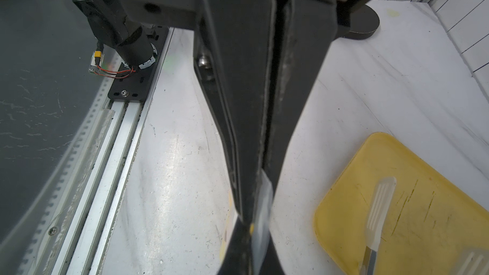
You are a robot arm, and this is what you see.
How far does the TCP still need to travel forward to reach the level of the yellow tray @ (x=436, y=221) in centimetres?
12 cm
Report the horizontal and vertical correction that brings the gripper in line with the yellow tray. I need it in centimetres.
right 29 cm and down 18 cm
